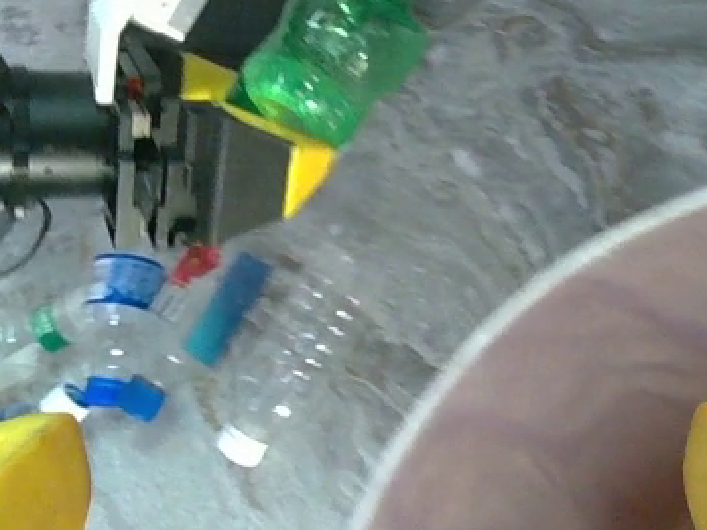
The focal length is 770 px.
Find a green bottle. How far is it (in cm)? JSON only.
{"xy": [333, 54], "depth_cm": 33.4}
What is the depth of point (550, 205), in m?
0.54
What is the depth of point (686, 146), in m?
0.52
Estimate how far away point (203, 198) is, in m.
0.32
